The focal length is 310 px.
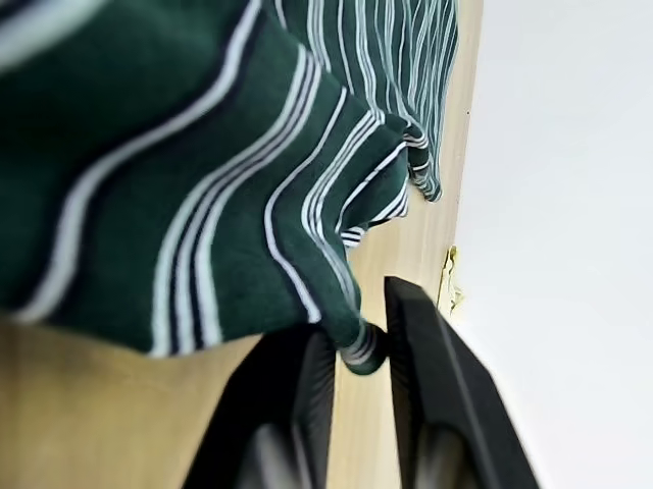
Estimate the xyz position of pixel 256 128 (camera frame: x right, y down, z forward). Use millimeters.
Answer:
(-19, -34, 79)

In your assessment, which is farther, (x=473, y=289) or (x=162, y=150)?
(x=473, y=289)

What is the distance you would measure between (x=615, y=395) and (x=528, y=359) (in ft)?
0.479

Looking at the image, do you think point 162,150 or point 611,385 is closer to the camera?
point 162,150

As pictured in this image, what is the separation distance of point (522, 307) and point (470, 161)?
30.5 cm

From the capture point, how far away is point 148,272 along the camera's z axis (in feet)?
0.219

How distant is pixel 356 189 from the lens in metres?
0.130

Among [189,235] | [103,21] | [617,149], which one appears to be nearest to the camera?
[103,21]

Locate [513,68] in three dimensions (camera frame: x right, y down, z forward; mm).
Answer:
(351, -370, 594)

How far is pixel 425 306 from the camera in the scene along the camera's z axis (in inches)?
2.92

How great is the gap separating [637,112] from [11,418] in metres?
0.796

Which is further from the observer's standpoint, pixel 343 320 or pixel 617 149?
pixel 617 149

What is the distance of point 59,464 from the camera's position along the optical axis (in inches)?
2.78

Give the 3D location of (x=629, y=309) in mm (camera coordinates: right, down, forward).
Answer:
(516, 83, 530)

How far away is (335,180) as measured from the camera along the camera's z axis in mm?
112

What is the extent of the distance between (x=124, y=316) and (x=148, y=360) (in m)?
0.023

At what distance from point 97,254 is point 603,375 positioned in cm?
75.0

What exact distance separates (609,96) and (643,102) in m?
0.052

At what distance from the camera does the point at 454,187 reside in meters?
0.560

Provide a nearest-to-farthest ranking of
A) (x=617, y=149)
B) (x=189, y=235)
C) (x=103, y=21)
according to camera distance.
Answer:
(x=103, y=21), (x=189, y=235), (x=617, y=149)

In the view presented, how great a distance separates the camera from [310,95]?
0.298 feet

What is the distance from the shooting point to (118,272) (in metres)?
0.063

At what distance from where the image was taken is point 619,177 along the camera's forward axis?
0.533 metres
